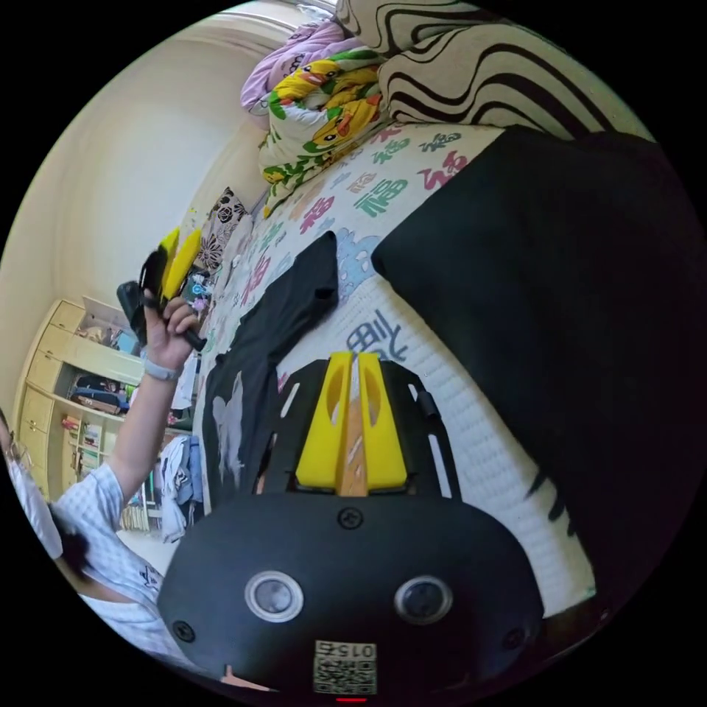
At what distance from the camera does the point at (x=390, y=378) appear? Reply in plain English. In camera coordinates, the point at (x=390, y=378) has a depth of 97 mm.
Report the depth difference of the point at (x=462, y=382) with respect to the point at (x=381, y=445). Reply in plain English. The distance from the camera to the point at (x=462, y=382) exceeds that to the point at (x=381, y=445) by 54 mm.
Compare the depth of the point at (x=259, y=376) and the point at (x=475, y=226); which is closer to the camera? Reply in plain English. Of the point at (x=475, y=226) and the point at (x=259, y=376), the one nearer the lens is the point at (x=475, y=226).
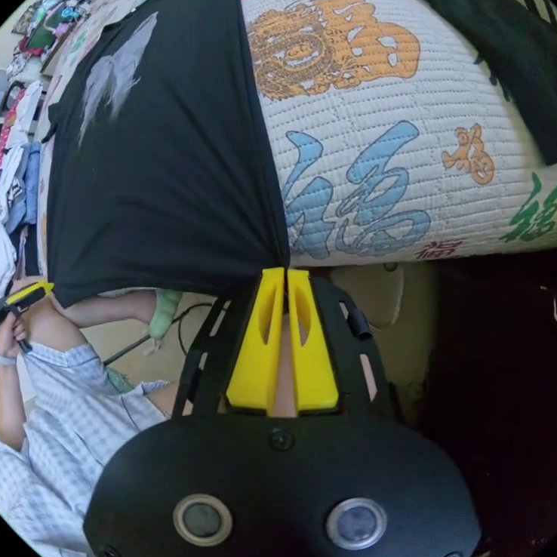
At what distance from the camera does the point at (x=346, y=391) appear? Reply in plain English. In camera coordinates, the point at (x=346, y=391) has a depth of 60 mm.
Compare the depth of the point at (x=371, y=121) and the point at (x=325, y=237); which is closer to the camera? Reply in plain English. Of the point at (x=325, y=237) and the point at (x=371, y=121), the one nearer the lens is the point at (x=371, y=121).
